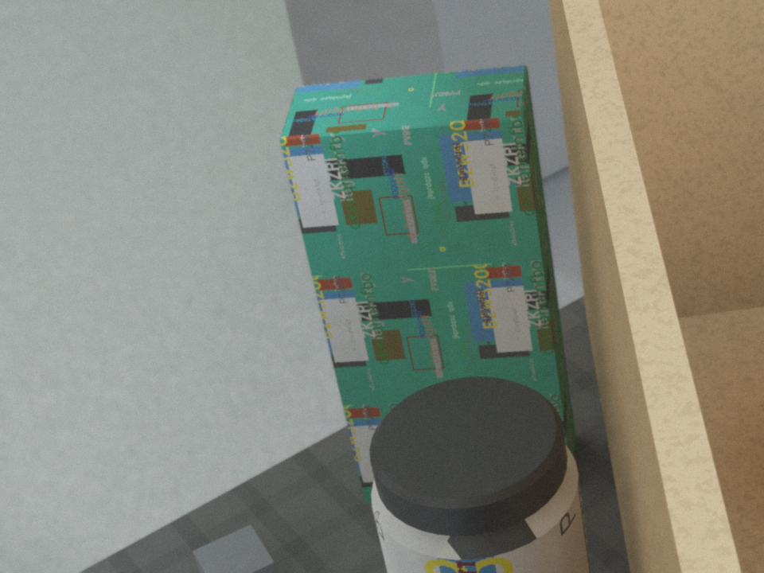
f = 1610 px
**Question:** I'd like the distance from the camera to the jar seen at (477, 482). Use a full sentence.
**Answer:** The distance from the camera to the jar seen at (477, 482) is 46.4 cm.

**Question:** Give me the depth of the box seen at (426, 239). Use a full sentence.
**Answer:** The z-distance from the camera to the box seen at (426, 239) is 56.7 cm.

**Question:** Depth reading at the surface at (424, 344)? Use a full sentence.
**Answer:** Measured from the camera, the surface at (424, 344) is 59.6 cm away.

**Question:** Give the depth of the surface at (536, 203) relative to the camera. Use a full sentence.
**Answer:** From the lens, the surface at (536, 203) is about 56.3 cm away.

